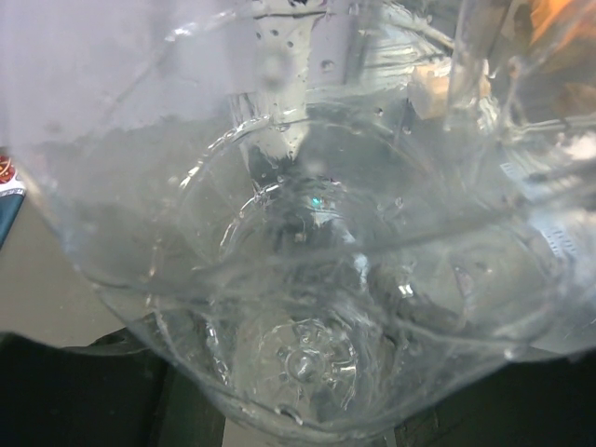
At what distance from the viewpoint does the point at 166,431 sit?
0.095 feet

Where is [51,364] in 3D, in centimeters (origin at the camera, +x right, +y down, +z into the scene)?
(-2.3, 1.3, 3.2)

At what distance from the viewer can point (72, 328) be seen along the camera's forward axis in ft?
1.591

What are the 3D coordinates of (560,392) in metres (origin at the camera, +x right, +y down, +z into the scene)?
(0.022, 0.014, 0.030)

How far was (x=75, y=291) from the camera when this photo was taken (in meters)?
0.516

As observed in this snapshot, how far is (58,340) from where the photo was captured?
1.556 ft

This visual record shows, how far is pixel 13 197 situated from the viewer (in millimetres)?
593

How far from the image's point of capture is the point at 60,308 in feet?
1.638

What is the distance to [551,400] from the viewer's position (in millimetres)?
30

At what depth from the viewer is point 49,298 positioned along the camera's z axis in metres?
0.507

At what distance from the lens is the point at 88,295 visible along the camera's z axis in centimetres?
51.2

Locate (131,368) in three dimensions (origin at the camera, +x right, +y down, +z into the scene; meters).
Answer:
(-0.015, 0.013, 0.032)
